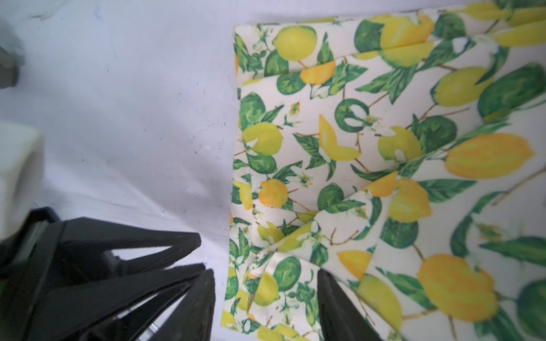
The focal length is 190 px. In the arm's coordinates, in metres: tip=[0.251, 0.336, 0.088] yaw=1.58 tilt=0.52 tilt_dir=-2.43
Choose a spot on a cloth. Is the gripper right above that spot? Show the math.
Cloth: at (389, 161)
Going straight down, the gripper lands at: (286, 237)
Offset right in the picture ≈ 0.065 m
Offset up in the picture ≈ 0.052 m
Picture right, in the arm's axes = (cos(yaw), sin(yaw)) = (cos(1.58), sin(1.58)) = (-0.009, 1.000)
Picture up, in the arm's axes = (-sin(yaw), cos(yaw)) = (-1.000, -0.009)
Move = offset right × picture right + offset up × picture up = 0.065 × (-0.009, 1.000) + 0.052 × (-1.000, -0.009) = (-0.053, 0.065) m
Target = tip + move = (0.251, 0.336) + (-0.053, 0.065) = (0.198, 0.401) m
Distance to move = √((-0.053)² + 0.065²) = 0.084 m
Lined up (within 0.02 m)? 0.084 ≥ 0.02, so no
